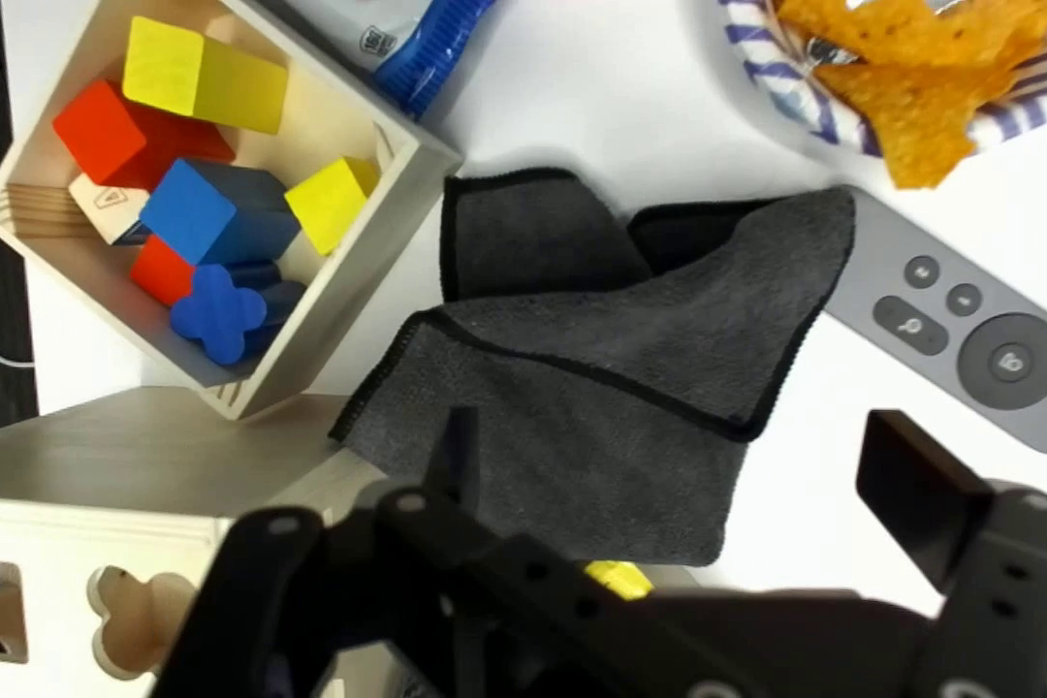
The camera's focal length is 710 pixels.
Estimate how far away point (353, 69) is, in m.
0.303
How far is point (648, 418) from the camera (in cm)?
26.9
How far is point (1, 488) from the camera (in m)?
0.225
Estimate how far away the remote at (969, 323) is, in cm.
26.8
